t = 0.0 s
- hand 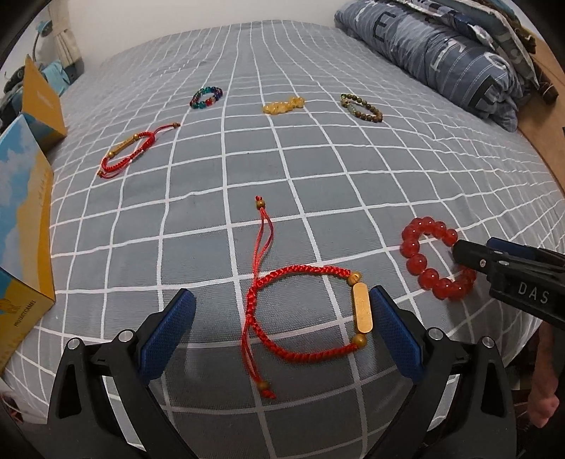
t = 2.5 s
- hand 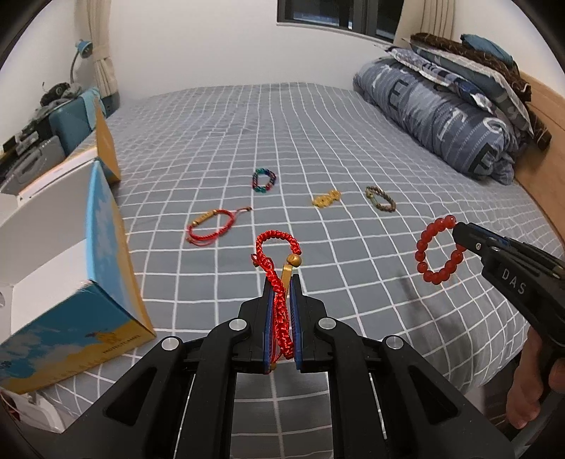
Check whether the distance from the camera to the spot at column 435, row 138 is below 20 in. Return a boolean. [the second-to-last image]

true

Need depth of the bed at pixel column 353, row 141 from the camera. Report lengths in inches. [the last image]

23.8 in

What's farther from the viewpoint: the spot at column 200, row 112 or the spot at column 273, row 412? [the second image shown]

the spot at column 200, row 112

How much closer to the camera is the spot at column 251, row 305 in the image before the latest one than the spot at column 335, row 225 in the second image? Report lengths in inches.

8.1 in

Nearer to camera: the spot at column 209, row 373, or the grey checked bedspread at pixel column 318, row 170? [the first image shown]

the spot at column 209, row 373

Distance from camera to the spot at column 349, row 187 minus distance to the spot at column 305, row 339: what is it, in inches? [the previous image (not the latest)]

2.5 in

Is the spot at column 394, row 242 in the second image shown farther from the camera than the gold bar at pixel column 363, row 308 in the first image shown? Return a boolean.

true

